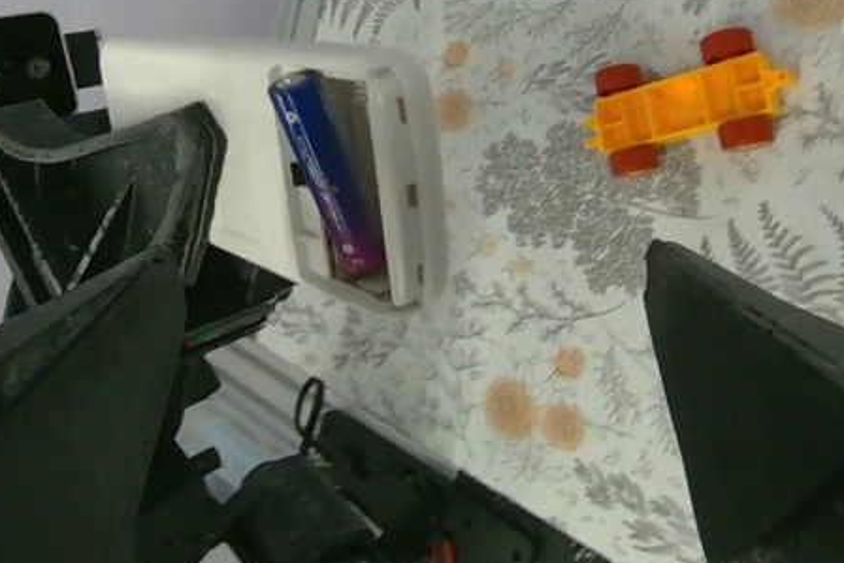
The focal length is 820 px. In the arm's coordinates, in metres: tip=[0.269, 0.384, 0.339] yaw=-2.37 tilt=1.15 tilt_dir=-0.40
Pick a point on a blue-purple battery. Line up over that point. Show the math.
Blue-purple battery: pixel (323, 172)
Where the gripper would land: (431, 263)
Error right in the picture ≈ -0.019 m
Error up in the picture ≈ 0.018 m
Picture right, in the arm's axes = (cos(yaw), sin(yaw)) = (cos(-2.37), sin(-2.37)) = (-0.717, -0.697)
Picture up, in the arm's axes = (-sin(yaw), cos(yaw)) = (0.697, -0.717)
Move = error right * picture right + error up * picture up = -0.019 * (-0.717, -0.697) + 0.018 * (0.697, -0.717) = (0.026, 0.000) m
Goal = tip + move = (0.269, 0.384) + (0.026, 0.000) = (0.295, 0.384) m
Distance to move = sqrt(0.026^2 + 0.000^2) = 0.026 m
Lined up before moving (within 0.02 m)? 0.026 >= 0.02, so no
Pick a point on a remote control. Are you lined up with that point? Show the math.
Remote control: pixel (234, 145)
Where the gripper would land: (431, 263)
Error right in the picture ≈ -0.054 m
Error up in the picture ≈ 0.028 m
Picture right, in the arm's axes = (cos(yaw), sin(yaw)) = (cos(-2.37), sin(-2.37)) = (-0.717, -0.697)
Picture up, in the arm's axes = (-sin(yaw), cos(yaw)) = (0.697, -0.717)
Move = error right * picture right + error up * picture up = -0.054 * (-0.717, -0.697) + 0.028 * (0.697, -0.717) = (0.058, 0.018) m
Goal = tip + move = (0.269, 0.384) + (0.058, 0.018) = (0.327, 0.402) m
Distance to move = sqrt(0.058^2 + 0.018^2) = 0.061 m
Lined up (within 0.02 m)? 0.061 >= 0.02, so no
